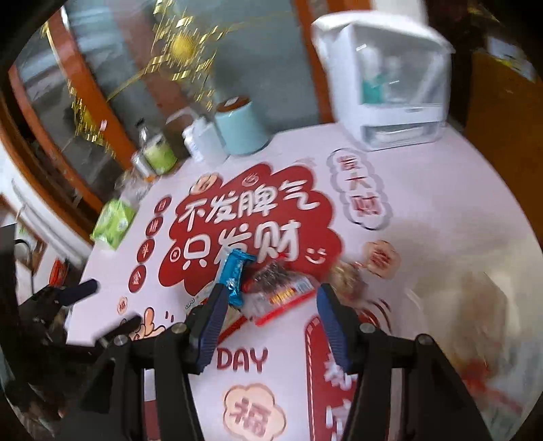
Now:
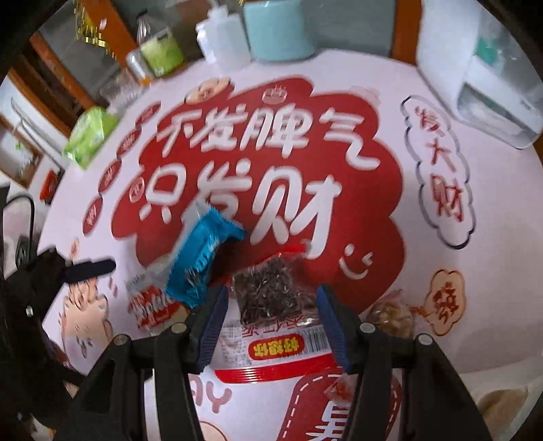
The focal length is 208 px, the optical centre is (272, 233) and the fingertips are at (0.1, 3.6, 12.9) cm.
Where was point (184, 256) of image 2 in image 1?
[223, 277]
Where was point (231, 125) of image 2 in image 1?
[229, 205]
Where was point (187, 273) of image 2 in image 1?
[227, 283]
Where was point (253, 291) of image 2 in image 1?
[265, 279]
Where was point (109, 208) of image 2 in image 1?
[153, 270]
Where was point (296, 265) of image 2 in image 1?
[284, 264]
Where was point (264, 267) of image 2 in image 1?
[267, 267]
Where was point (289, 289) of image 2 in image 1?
[283, 272]
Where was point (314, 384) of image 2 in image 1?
[314, 324]
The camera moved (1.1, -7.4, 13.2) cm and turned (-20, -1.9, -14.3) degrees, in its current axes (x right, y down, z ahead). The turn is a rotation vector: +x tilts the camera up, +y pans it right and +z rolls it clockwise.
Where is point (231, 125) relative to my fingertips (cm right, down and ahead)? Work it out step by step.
In image 1: (229, 205)
Lens distortion: too large to triangulate
Depth ≈ 21.8 cm
Right of the camera ≈ -4.8 cm
Down from the camera ≈ -12.8 cm
From the fingertips = (right, down, depth) − fingertips = (-4.8, -12.8, 21.8) − (0.1, 3.6, 12.9) = (-4.9, -16.4, 8.9) cm
Between the fingers? no
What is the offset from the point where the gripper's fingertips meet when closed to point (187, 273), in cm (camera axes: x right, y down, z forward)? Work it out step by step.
In image 1: (227, 283)
Lens distortion: small
Corrected for the turn = (227, 283) rotated by (20, 1.9, 14.3) degrees = (233, 198)
Disparity in y = 198 − 273 = -75 px
Pixels from centre = 198 − 233 = -35 px
Depth = (focal length × move down − pixels from centre × move ahead) / disparity = (208 × (-7.4) − (-35) × 13.2) / (-75) = (-1539.2 − (-462)) / (-75) = -1077.2 / (-75) = 14.4 cm
Right of the camera ≈ -6.3 cm
Down from the camera ≈ 3.0 cm
From the fingertips = (right, down, depth) − fingertips = (-6.3, 3.0, 14.4) − (0.1, 3.6, 12.9) = (-6.4, -0.6, 1.5) cm
Between the fingers? no
